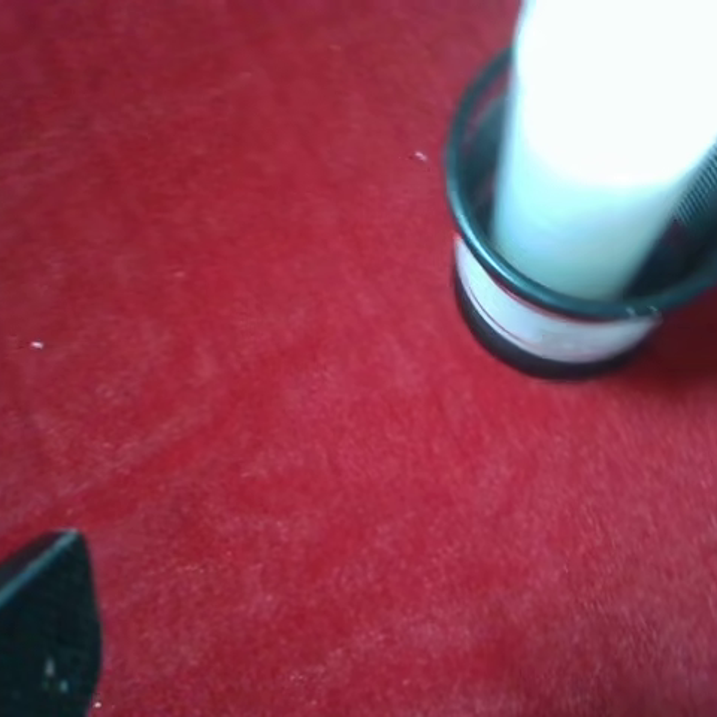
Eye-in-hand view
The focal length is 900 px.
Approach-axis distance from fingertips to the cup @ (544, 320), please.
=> 0.148 metres.
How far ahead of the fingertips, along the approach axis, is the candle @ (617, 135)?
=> 0.099 metres.
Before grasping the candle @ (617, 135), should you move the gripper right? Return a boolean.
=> True
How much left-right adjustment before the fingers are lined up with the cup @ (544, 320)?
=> Right 0.031 metres.
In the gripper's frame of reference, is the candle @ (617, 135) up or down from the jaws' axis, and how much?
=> Up 0.044 metres.
